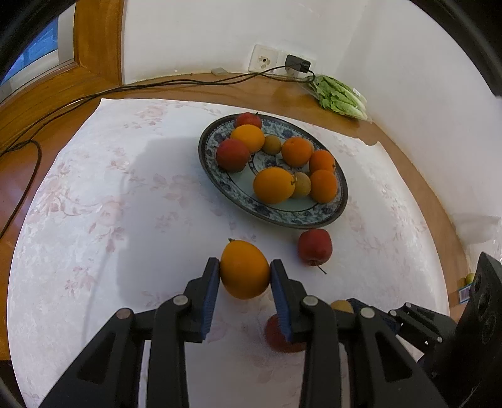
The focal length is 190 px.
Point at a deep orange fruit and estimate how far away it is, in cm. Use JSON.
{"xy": [244, 269], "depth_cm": 10.8}
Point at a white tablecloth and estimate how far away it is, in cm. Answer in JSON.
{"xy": [94, 220], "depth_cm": 13.0}
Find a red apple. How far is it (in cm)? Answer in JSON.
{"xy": [314, 247], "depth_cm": 14.1}
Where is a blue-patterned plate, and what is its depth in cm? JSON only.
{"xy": [276, 217], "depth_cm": 16.6}
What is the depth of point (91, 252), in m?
0.116
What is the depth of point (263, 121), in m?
0.242
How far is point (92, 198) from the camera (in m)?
0.139
